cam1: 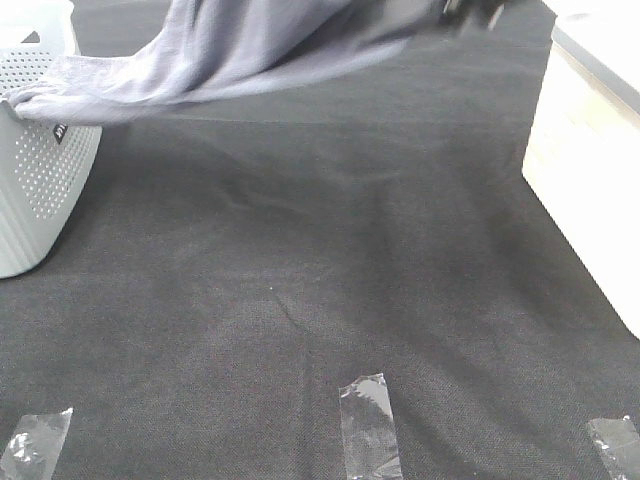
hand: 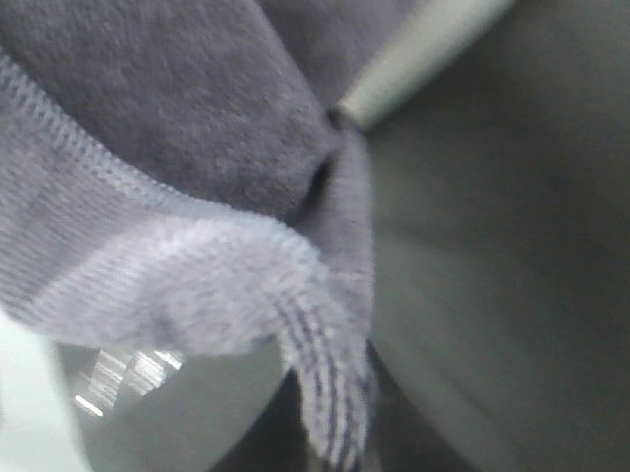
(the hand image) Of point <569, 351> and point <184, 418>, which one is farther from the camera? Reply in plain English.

Ranking point <184, 418> and point <569, 351> by depth, the farther comes out as point <184, 418>.

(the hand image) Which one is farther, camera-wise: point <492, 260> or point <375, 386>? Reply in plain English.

Checking point <492, 260> against point <375, 386>, the farther from the camera turns out to be point <492, 260>.

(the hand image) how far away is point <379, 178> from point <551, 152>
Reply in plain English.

Between point <551, 152> and point <379, 178>, the distance is 146mm.

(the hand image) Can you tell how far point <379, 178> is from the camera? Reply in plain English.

The distance from the camera to point <379, 178> is 519mm.

